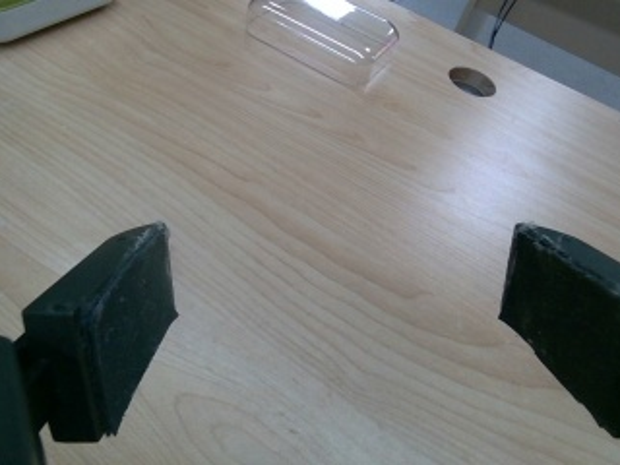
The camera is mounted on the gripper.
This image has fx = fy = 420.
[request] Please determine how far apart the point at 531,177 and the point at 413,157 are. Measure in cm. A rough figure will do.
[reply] 11
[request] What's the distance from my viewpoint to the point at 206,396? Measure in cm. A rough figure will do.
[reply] 21
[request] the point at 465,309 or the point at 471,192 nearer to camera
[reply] point at 465,309
